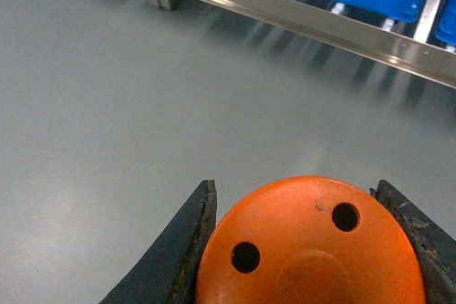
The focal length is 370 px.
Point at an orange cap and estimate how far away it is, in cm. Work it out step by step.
Location: (309, 250)
Opposite edges: (205, 249), (412, 249)
Size in the image = 412 - 205 = 207 px
Physical size ≈ 4.3 cm
Distance from the camera = focal length × physical size / size in the image = 370 × 4.3 / 207 = 7.7 cm
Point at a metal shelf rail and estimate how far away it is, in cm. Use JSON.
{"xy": [276, 1], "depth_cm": 105.4}
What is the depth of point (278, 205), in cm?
7.6
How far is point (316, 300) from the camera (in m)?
0.067
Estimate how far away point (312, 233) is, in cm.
7.3
